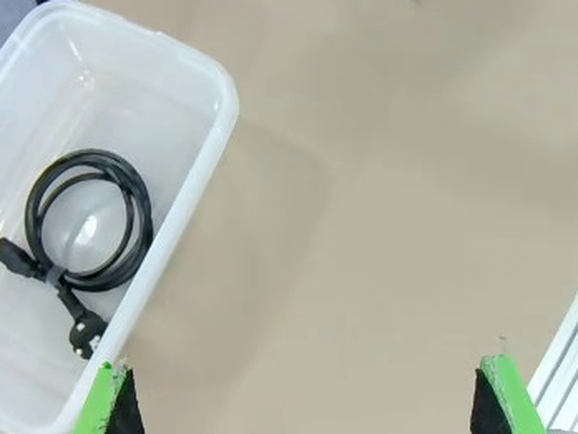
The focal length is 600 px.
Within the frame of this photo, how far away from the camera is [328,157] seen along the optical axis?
0.563 metres

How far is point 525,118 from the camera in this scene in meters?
0.571

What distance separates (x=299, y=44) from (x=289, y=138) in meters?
0.102

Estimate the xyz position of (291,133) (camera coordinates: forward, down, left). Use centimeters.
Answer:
(56.8, -7.9, -0.2)

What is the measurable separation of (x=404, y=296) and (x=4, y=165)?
39.1 cm

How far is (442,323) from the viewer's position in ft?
1.744

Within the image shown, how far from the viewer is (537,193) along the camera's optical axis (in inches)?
21.85

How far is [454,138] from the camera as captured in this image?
1.859 feet

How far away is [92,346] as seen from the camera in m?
0.480

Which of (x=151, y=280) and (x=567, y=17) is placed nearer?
(x=151, y=280)

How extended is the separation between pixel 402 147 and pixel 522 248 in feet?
0.493

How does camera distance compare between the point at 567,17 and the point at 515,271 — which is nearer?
the point at 515,271

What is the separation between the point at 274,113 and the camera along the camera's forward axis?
572 mm

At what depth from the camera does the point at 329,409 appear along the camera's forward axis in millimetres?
517

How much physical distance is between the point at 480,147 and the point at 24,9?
59.40 inches

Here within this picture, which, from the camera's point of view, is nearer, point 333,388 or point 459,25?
point 333,388

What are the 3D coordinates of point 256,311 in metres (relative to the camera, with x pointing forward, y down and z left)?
(0.535, 0.085, 0.029)

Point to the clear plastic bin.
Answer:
(201, 92)
